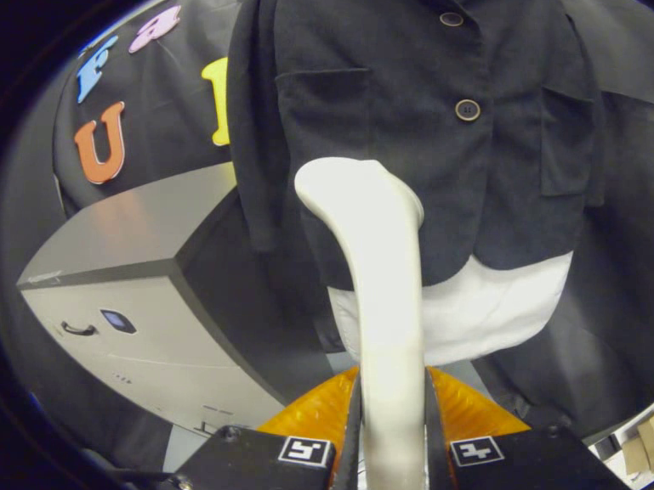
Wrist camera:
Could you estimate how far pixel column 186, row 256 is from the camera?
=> Depth: 0.185 m.
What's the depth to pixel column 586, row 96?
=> It's roughly 0.151 m from the lens.
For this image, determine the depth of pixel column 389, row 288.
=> That's 0.124 m.
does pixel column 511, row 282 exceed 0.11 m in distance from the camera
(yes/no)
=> yes
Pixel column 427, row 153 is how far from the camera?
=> It's 0.205 m away.
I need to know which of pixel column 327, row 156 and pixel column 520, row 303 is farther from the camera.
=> Probably pixel column 520, row 303.
